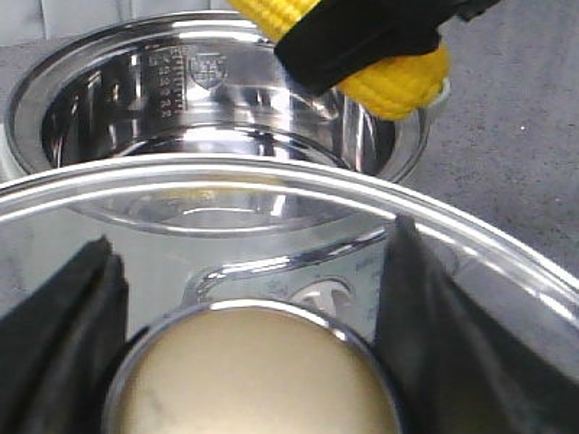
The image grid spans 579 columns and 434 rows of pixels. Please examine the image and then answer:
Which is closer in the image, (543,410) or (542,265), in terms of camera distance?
(543,410)

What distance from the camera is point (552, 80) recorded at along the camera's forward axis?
2.377 feet

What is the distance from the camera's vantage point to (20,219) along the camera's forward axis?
205mm

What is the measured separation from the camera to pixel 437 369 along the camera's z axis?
3.66 inches

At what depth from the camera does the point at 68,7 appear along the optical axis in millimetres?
721

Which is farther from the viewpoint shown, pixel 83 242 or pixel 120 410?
pixel 83 242

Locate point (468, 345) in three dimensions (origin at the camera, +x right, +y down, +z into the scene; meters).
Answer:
(0.021, 0.015, 0.088)

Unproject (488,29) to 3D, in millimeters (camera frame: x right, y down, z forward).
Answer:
(231, -217, 815)

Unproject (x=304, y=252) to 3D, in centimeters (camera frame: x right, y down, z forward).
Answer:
(0.6, 1.5, 30.6)

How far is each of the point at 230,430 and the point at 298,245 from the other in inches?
8.15

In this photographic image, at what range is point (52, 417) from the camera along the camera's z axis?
8.2cm

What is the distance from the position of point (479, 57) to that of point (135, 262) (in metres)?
0.560

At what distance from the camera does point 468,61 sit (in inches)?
29.39

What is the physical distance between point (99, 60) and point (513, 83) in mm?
440

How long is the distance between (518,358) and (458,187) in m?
0.503

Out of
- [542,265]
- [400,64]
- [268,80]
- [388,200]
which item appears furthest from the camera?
[268,80]

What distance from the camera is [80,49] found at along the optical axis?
0.441 metres

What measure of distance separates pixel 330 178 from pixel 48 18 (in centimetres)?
59.1

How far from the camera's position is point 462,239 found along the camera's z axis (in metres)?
0.198

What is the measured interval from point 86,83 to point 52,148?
0.068m

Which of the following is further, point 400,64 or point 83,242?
point 400,64

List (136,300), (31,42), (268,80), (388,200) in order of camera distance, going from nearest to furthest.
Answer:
(388,200) → (136,300) → (268,80) → (31,42)

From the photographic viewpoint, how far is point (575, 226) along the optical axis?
0.543m
